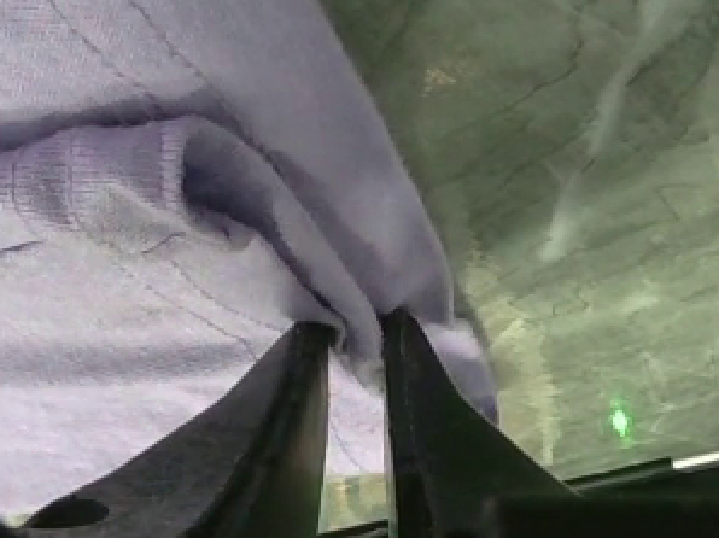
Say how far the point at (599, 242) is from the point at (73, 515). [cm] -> 8.4 cm
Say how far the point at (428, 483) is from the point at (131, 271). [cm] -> 5.2 cm
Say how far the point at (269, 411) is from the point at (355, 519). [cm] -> 21.2 cm
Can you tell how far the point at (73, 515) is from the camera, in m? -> 0.076 m
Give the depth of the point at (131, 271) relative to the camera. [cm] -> 11.8 cm
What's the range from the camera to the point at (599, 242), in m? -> 0.133 m
